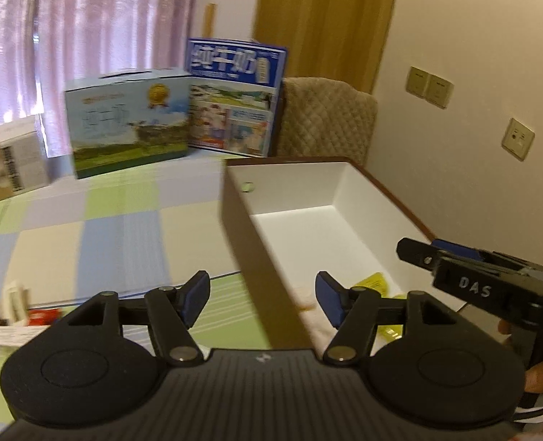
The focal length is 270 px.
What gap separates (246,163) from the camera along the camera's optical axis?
0.42 metres

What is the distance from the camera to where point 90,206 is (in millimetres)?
429

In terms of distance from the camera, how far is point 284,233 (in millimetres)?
475

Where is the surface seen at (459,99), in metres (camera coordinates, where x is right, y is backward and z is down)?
(0.566, -0.601, -0.353)

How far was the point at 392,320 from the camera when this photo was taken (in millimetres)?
89

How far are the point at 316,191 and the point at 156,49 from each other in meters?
1.22

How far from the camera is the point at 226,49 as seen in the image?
1.642ft

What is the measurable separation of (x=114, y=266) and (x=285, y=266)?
264mm

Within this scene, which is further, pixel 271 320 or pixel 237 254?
pixel 237 254

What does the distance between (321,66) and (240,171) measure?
1.782 feet

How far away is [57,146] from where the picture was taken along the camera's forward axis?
44.44 inches

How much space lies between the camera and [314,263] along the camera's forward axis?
43.2 cm

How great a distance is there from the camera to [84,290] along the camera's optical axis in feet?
1.00

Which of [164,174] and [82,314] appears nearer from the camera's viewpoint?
[82,314]

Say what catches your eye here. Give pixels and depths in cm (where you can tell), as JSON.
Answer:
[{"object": "counter", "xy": [101, 230], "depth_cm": 39.5}, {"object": "white carton", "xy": [10, 161]}, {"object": "white box", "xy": [292, 194], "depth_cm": 49.8}, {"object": "blue milk carton", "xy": [234, 96], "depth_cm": 57.0}, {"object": "landscape-printed carton", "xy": [126, 122], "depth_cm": 47.4}]

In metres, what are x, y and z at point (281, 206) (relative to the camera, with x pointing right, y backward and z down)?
(0.018, -0.506, -0.027)

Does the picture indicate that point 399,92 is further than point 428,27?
Yes

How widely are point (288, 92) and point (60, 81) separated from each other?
1238 mm
